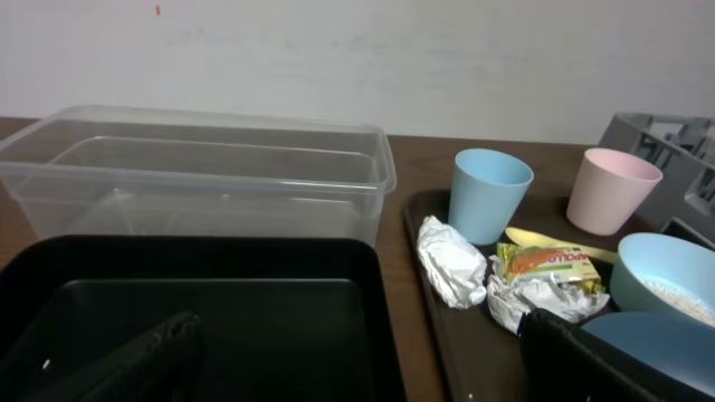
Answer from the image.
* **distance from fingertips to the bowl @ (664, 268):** 391 millimetres.
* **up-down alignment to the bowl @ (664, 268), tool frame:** Down: 139 millimetres.
